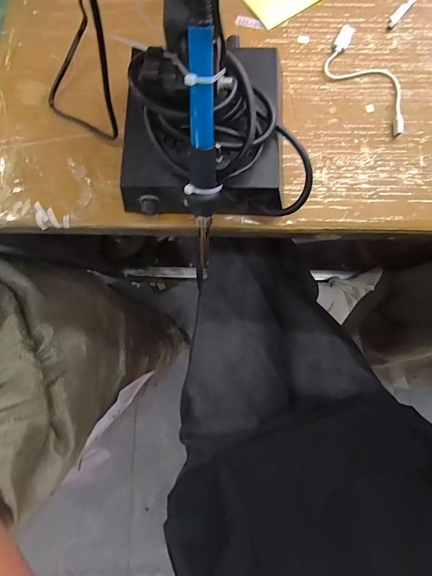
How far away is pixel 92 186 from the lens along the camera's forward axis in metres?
0.300

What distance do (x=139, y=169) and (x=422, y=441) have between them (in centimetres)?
44.7

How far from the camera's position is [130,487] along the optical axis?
107.7 cm

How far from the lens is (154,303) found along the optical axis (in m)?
1.042

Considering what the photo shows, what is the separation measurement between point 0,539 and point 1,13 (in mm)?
539

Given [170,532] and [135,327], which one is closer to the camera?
[170,532]

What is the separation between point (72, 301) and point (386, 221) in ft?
1.607

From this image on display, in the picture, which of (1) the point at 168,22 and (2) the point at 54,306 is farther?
(2) the point at 54,306

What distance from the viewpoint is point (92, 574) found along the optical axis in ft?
3.556

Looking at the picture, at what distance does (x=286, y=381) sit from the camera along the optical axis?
491 millimetres

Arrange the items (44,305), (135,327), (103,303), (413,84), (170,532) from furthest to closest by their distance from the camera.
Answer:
(135,327) > (103,303) > (44,305) > (170,532) > (413,84)

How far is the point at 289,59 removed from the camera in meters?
0.291

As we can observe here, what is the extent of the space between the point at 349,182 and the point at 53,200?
0.269 meters

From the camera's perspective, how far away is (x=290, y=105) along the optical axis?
28.8 centimetres

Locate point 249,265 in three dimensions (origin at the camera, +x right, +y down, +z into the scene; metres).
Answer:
(0.049, -0.040, 0.486)

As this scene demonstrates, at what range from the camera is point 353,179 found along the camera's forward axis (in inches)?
11.25

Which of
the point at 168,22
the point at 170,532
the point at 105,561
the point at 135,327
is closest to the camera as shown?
the point at 168,22

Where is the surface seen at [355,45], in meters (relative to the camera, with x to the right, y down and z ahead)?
(0.141, -0.246, 0.290)

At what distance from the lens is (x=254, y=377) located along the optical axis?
1.569 feet

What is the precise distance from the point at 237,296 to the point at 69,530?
0.977 m

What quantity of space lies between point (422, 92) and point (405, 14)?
0.093 m

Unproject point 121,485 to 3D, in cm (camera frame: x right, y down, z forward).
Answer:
(-25.7, 52.0, 108.5)

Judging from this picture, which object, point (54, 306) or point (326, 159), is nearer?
point (326, 159)
